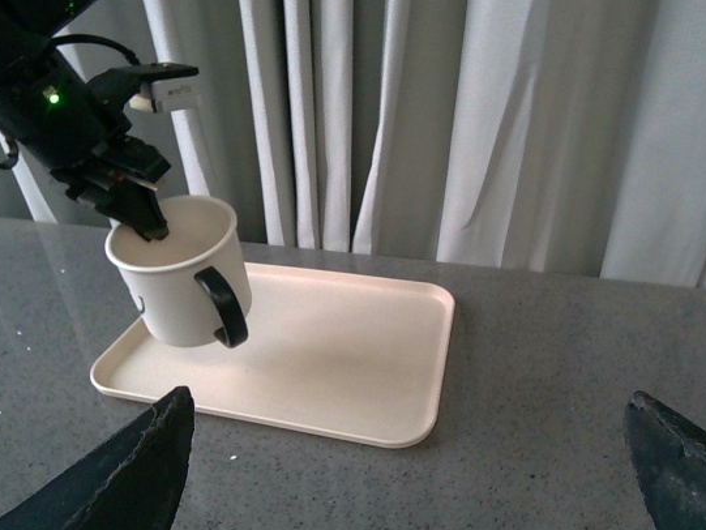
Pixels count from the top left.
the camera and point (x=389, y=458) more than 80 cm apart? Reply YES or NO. NO
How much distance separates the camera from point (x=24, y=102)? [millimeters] Measured from the camera, point (x=24, y=102) is 310 mm away.
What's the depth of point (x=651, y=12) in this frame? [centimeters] In this image, the depth of point (x=651, y=12) is roughly 46.9 cm.
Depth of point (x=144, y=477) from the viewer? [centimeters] Point (x=144, y=477) has a depth from the camera of 7.9 cm.
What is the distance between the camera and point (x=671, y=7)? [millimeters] Point (x=671, y=7) has a depth from the camera of 453 mm.
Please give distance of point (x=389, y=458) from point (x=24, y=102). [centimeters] The direct distance between point (x=389, y=458) and point (x=24, y=102) works out to 33.4 cm.
